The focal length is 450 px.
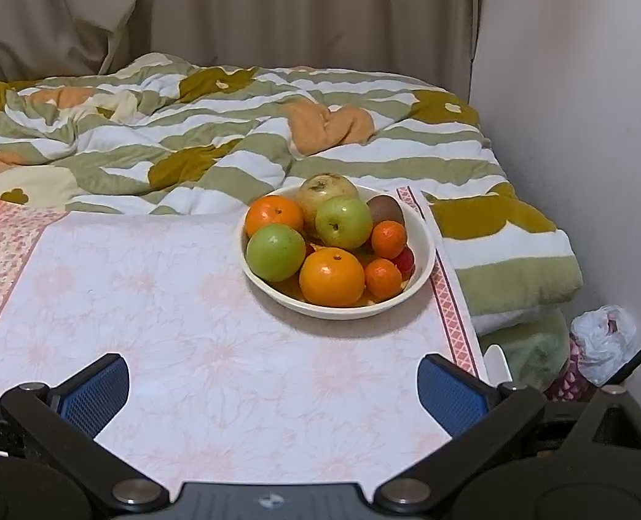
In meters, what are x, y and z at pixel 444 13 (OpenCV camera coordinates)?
(0.447, -0.837, 1.374)

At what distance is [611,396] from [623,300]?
0.879 metres

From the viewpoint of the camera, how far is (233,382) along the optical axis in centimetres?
37.1

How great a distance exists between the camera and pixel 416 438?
342 millimetres

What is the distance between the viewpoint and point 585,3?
2.459ft

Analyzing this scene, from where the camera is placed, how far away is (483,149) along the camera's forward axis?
1.029 meters

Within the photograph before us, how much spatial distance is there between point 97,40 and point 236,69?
19.43 inches

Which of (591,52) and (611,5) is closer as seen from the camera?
(611,5)

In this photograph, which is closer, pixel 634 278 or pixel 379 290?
pixel 379 290

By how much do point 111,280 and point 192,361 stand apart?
14.2 centimetres

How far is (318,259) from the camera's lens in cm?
41.1

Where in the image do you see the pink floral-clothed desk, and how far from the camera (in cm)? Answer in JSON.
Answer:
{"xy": [165, 339], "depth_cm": 39.7}

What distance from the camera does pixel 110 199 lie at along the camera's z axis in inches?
33.51

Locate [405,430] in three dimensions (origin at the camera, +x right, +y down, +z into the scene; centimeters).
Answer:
(7.1, 13.6, 34.7)

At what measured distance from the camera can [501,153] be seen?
1269mm

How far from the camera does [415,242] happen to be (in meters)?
0.487

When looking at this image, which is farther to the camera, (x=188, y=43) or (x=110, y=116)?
(x=188, y=43)

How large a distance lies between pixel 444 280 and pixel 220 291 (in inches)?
8.95
